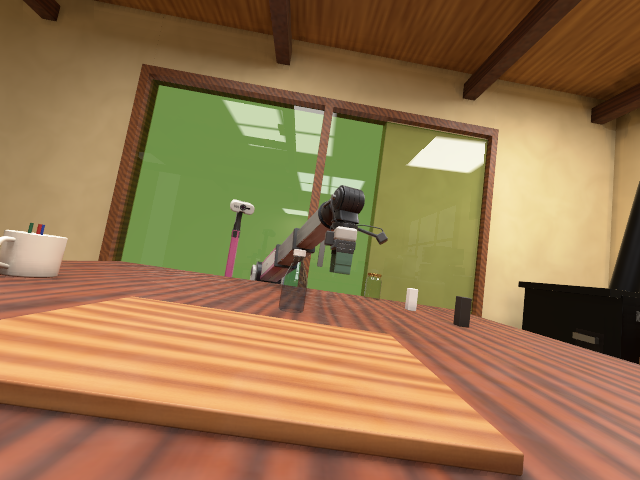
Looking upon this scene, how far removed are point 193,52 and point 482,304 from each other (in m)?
3.635

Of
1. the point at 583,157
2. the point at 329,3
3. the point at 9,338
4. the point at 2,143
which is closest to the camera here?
the point at 9,338

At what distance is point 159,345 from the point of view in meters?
0.296

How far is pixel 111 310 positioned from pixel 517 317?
10.523 ft

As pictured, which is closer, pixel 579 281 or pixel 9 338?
pixel 9 338

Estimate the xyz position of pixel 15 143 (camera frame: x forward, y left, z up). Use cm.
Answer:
(246.0, 272.2, 86.3)

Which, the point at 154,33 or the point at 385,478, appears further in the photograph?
the point at 154,33

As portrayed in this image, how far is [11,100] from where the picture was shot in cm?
248.9

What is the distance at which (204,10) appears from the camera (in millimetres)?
2548

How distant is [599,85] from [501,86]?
2.978 feet

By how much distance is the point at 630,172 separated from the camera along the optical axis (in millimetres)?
2696

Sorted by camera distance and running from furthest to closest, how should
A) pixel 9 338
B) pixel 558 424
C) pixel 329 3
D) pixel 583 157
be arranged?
pixel 583 157
pixel 329 3
pixel 558 424
pixel 9 338

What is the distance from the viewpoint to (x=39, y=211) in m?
2.425

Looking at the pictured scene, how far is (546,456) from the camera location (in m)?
0.224

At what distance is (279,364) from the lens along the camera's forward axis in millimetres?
293

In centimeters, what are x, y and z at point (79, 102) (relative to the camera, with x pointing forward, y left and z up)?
(252.9, 221.1, 126.4)

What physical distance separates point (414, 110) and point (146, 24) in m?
2.721

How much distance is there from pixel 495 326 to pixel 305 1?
2772 millimetres

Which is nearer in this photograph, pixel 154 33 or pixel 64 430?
pixel 64 430

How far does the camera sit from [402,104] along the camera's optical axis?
2748mm

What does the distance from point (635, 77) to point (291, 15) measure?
3248 millimetres

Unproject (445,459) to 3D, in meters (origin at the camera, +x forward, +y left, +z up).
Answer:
(0.193, -0.088, -0.154)

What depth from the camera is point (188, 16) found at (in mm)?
2641
